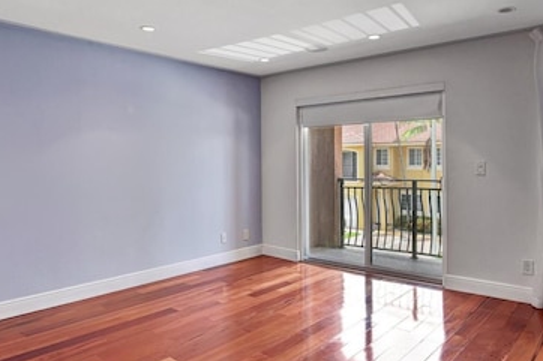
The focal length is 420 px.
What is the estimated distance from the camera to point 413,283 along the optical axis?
451 cm

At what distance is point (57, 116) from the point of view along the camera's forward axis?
3.96 meters

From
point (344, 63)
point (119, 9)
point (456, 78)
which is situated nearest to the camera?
point (119, 9)

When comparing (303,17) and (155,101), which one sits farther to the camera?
(155,101)

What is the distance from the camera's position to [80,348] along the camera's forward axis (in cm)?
308

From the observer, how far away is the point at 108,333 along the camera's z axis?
10.9ft

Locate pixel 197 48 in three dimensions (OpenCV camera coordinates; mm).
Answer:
(-775, -1383, 4382)

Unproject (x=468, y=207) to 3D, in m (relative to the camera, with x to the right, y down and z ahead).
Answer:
(1.96, 0.26, 4.18)

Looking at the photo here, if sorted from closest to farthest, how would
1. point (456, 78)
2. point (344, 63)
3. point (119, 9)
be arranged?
point (119, 9) → point (456, 78) → point (344, 63)

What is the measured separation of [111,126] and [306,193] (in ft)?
8.52

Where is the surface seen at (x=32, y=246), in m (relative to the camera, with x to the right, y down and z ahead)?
(-2.14, 0.59, 3.80)

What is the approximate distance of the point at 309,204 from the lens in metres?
5.71

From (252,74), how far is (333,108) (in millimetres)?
1277

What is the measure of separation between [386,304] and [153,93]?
129 inches

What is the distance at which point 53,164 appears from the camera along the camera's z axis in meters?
3.94

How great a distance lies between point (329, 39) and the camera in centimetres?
411

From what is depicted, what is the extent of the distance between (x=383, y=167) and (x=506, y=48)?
69.8 inches

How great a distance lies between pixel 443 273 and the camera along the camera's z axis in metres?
4.36

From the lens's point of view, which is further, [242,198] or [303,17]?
[242,198]

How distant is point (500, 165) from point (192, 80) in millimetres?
3488

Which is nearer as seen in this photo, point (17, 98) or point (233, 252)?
point (17, 98)

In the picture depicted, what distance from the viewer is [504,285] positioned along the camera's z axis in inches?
157

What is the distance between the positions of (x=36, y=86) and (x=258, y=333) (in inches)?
115
